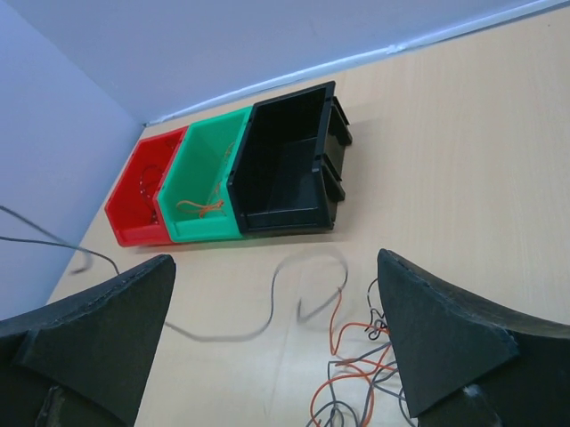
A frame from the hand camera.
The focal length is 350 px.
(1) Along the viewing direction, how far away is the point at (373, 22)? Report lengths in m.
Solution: I'd say 0.524 m.
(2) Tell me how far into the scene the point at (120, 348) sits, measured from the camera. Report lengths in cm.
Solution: 10.1 cm or so.
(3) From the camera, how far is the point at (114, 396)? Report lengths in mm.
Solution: Roughly 97 mm from the viewpoint.
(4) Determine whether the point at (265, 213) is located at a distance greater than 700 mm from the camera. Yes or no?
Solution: no
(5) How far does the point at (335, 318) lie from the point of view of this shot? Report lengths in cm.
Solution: About 34.9 cm from the camera.
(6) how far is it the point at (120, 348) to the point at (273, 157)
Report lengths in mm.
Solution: ~415 mm
